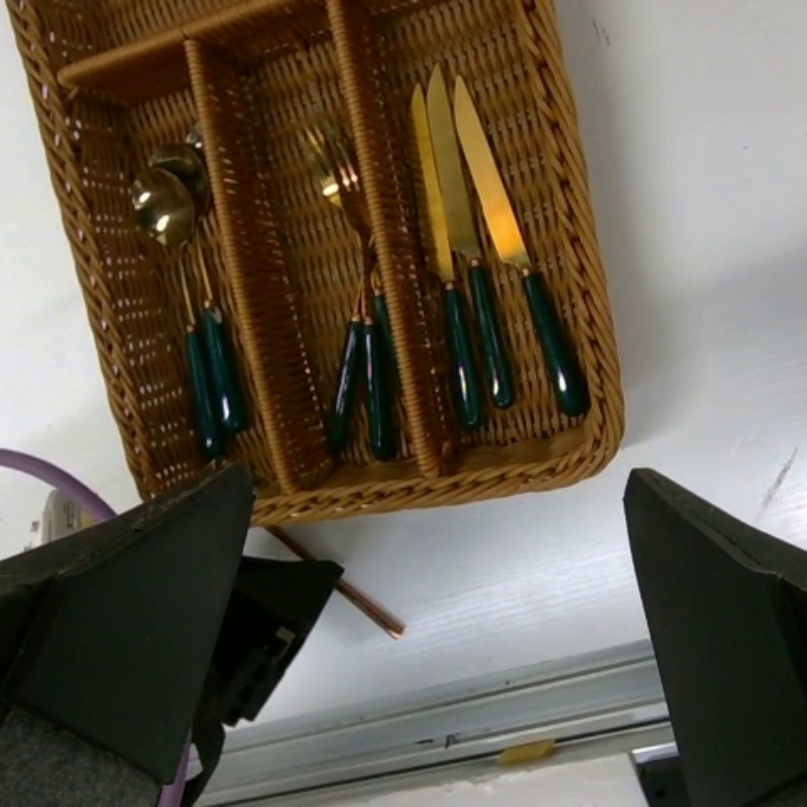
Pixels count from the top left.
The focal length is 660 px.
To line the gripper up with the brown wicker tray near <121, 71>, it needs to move 187 millimetres left.
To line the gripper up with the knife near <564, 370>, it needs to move 61 millimetres right.
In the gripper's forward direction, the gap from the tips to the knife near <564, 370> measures 164 millimetres.
